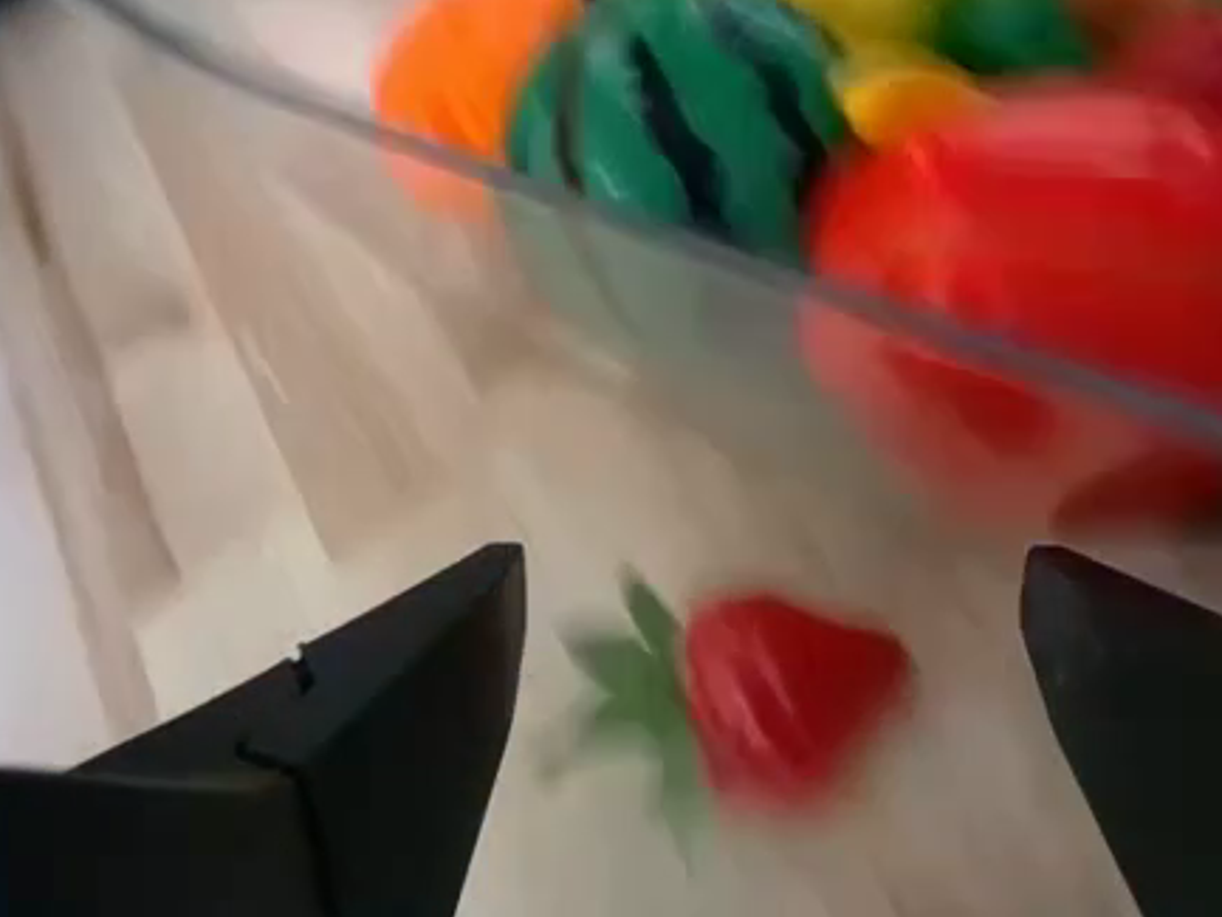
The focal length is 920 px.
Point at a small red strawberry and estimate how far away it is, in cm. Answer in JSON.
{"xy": [757, 692], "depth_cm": 12.5}
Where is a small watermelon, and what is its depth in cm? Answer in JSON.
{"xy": [675, 119], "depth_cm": 12.6}
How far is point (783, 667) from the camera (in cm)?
12.9
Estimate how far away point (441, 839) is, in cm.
8.0
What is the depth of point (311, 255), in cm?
22.7
